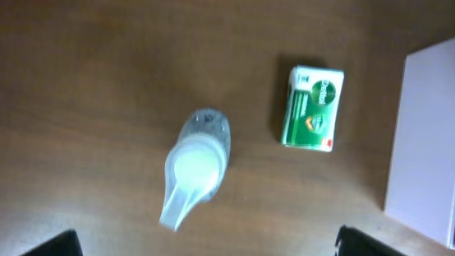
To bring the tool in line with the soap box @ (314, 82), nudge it right.
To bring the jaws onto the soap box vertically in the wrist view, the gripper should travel 0.009 metres up.
